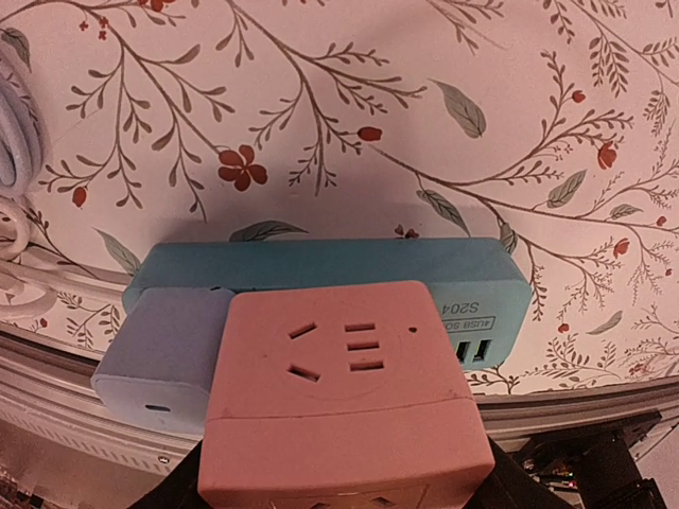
The light blue charger at 159,355: more than 5.8 centimeters from the lens or not? yes
What is the Euclidean distance between the pink plug at 345,393 and the light blue charger at 159,355? about 5.4 centimeters
Looking at this photo, what's the depth of the pink plug at 345,393? about 7.2 centimeters
The spot at 399,421 is how far from the camera? about 6.6 centimeters
Find the depth of the strip at 318,270. about 12.6 centimeters
Tell me how far into the scene the spot at 603,491 sits, measured from the camera. about 21.1 centimeters
Checking: how far is the spot at 357,65 from my camera right now? about 11.0 centimeters
Camera-to-spot at 542,180 range? about 13.2 centimeters
